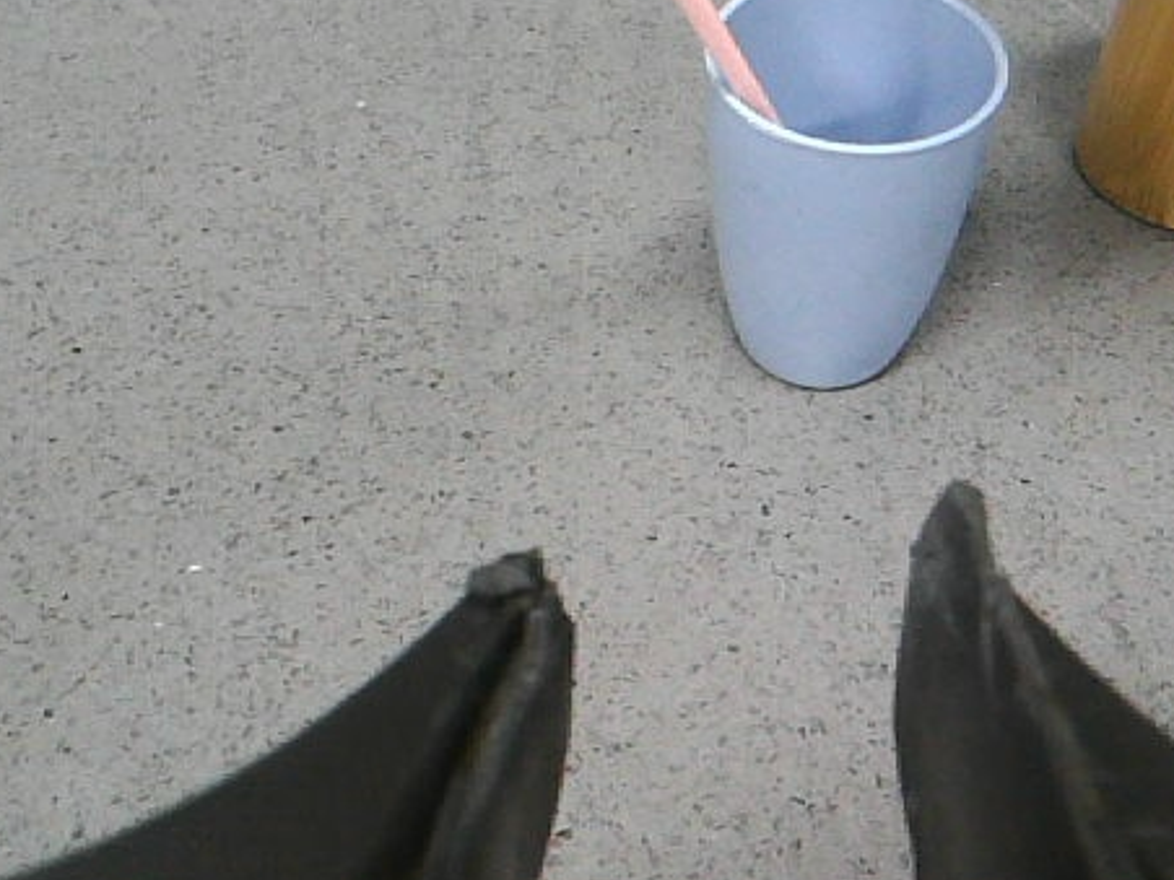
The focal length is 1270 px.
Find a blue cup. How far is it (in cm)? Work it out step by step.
Position in the image: (886, 76)
Endpoints: (709, 138), (963, 214)
Apparent size = sqrt((963 - 709)^2 + (214 - 138)^2) = 265 px
True size ≈ 7.0 cm
Depth = focal length * true size / apparent size = 1270 * 7.0 / 265 = 33.5 cm
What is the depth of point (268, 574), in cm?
34.0
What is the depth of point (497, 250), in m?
0.42
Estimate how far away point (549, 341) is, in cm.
39.9
